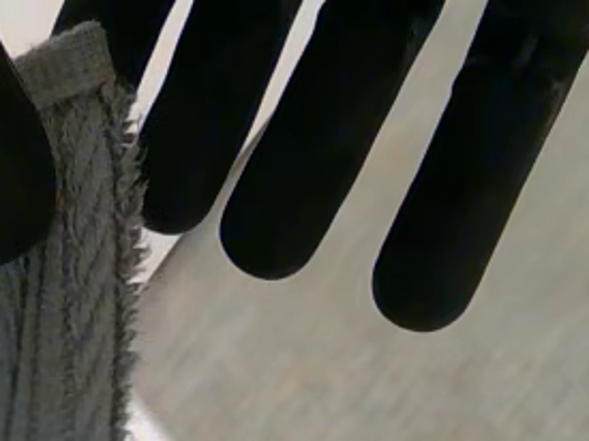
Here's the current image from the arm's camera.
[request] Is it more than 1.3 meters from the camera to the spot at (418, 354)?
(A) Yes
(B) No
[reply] B
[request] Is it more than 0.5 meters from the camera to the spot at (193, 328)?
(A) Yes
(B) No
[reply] A
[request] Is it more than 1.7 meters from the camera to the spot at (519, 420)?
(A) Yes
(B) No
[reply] B
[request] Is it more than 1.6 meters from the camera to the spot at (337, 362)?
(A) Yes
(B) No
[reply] B
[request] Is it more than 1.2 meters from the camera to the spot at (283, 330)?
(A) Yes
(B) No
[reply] B
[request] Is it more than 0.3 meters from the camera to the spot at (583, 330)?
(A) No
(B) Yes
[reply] B
